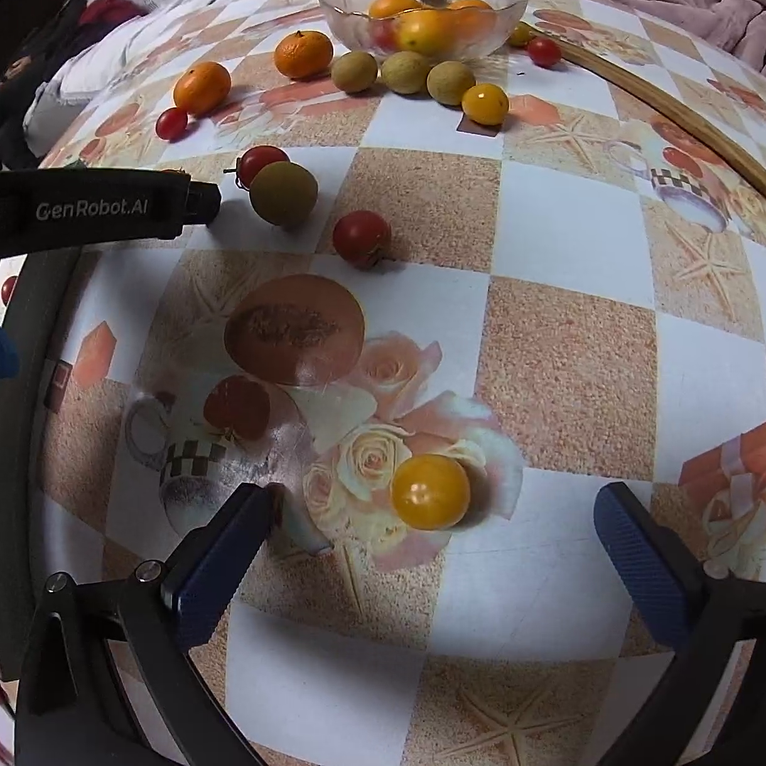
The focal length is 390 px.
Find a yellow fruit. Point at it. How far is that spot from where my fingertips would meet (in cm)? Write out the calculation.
Where the fingertips would meet: pixel (433, 485), depth ≈ 12.9 cm
Yellow fruit: pixel (431, 492), depth ≈ 9.4 cm
Forward = object depth − fingertip depth = 9.4 − 12.9 = -3.5 cm
Right of the fingertips ≈ -0.1 cm
Down from the fingertips ≈ -0.8 cm
Total distance = √(forward² + right² + down²) = √((-3.5)² + (-0.1)² + (-0.8)²) = 3.6 cm
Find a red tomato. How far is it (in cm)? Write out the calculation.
Position in the image: (361, 237)
Edge pixels: (341, 257), (381, 217)
Size in the image = √((381 − 341)² + (257 − 217)²) = 57 px
True size ≈ 1.9 cm
Depth = focal length × true size / size in the image = 390 × 1.9 / 57 = 13.0 cm
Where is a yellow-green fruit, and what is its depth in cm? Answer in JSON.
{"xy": [452, 78], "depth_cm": 14.4}
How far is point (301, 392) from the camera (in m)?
0.12
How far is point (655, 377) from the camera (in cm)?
12.0
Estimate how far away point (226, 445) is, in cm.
11.4
